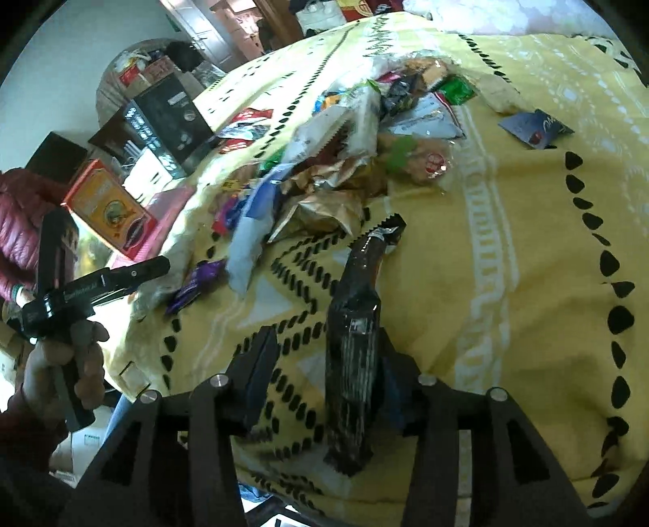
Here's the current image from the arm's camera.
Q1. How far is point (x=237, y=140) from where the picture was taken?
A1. 0.334 m from the camera.

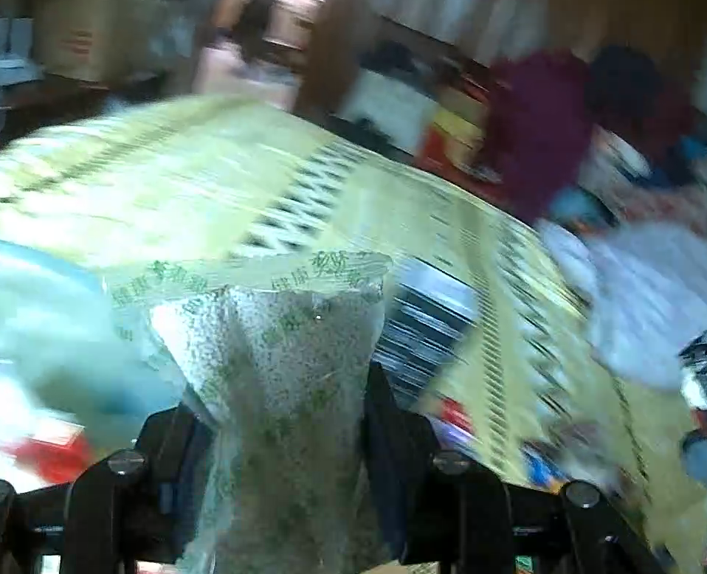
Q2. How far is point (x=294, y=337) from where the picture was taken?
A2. 0.107 m from the camera.

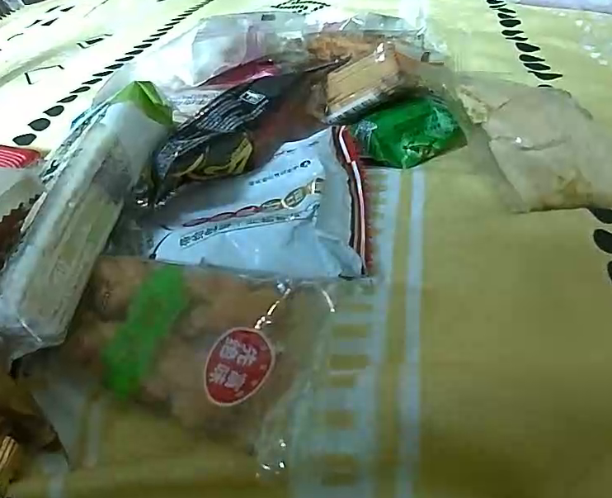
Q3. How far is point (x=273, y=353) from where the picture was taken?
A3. 0.114 m from the camera.

